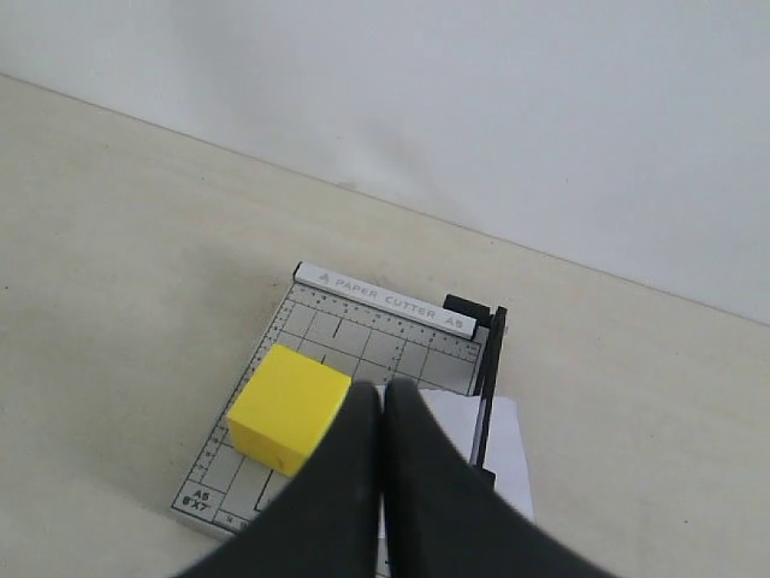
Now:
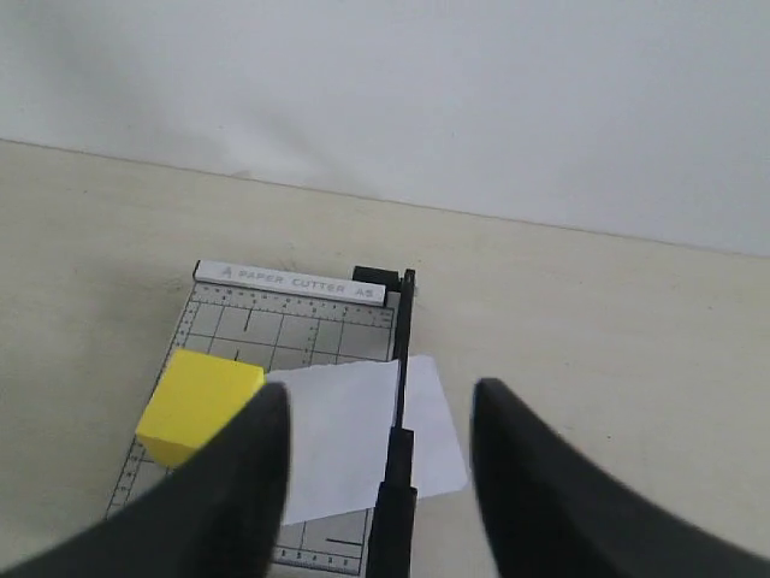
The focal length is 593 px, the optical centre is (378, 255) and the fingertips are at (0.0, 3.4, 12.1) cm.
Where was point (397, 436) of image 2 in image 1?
[478, 476]
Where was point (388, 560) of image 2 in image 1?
out of view
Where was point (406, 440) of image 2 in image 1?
[487, 481]
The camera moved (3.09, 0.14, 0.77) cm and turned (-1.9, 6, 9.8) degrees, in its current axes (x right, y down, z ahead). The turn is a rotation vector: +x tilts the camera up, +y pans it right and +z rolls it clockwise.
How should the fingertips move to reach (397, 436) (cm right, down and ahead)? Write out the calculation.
Same point in image 1: (478, 476)
Lens distortion: small
Without the rotation = (478, 476) rotated by (1.9, -6, -9.8) degrees = (448, 436)
Shift in x = 448 - 397 = 51 px
Pixels from centre = 448 - 378 = 70 px
Depth = (focal length · move right - pixels from centre · move ahead) / shift = (593 · 3.09 - 70 · 0.77) / 51 = (1832.37 - 53.9) / 51 = 1778.47 / 51 = 34.9 cm
Right of the camera = (x - centre x) · depth / focal length = (397 - 378) · 34.9 / 593 = 1.1 cm
Down from the camera = (y - centre y) · depth / focal length = (436 - 255) · 34.9 / 593 = 10.7 cm
From the fingertips = (right, down, depth) - fingertips = (1.1, 10.7, 34.9) - (0.0, 3.4, 12.1) = (1.1, 7.3, 22.8) cm
If I closed now, would that point be between the fingertips? no
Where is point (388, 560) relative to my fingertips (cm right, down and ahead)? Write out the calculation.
Same point in image 1: out of view, so can't triangulate
Depth by eye ≈ 28.0 cm
Right of the camera ≈ 0.4 cm
Down from the camera ≈ 14.2 cm
From the fingertips = (right, down, depth) - fingertips = (0.4, 14.2, 28.0) - (0.0, 3.4, 12.1) = (0.4, 10.8, 15.9) cm
If I closed now, would that point be between the fingertips? no
